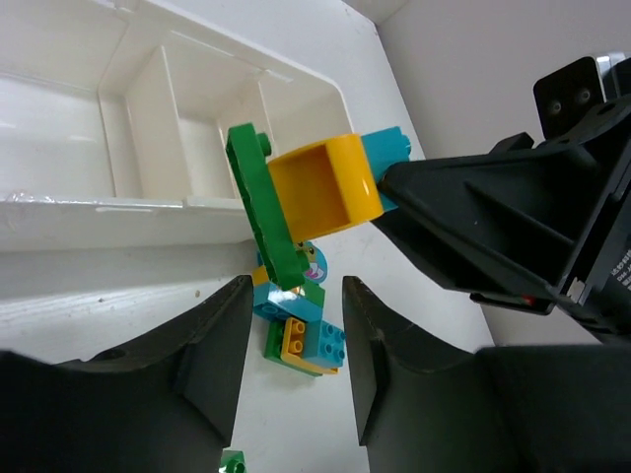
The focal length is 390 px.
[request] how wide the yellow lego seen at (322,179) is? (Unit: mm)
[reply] 33 millimeters
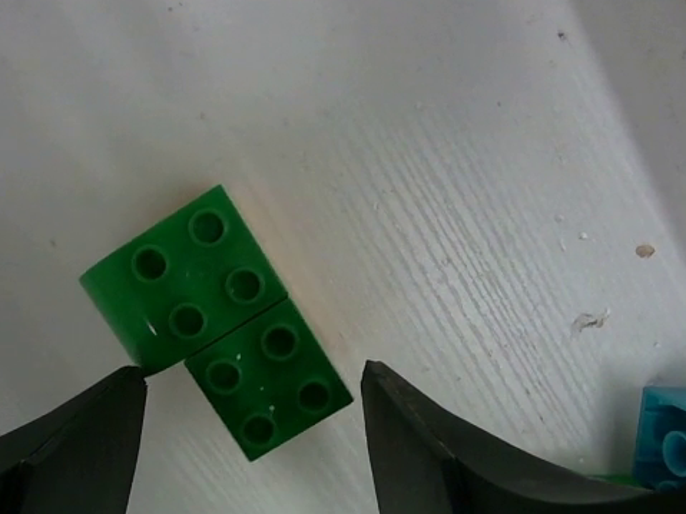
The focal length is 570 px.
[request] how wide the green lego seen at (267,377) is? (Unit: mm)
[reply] 30 millimeters
